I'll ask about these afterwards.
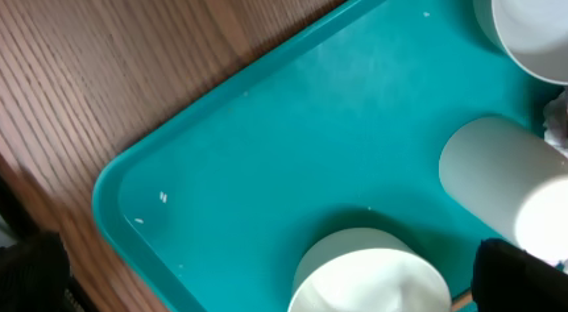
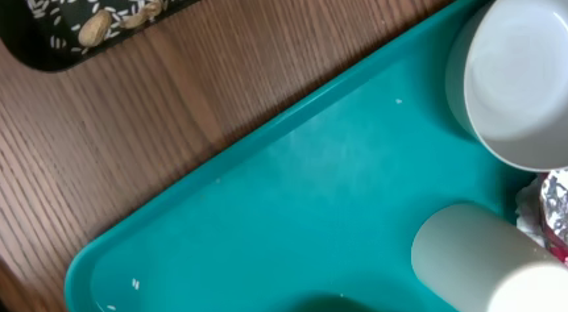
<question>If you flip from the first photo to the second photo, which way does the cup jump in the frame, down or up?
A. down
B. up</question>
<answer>A</answer>
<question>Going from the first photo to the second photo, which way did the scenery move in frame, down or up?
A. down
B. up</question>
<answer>A</answer>
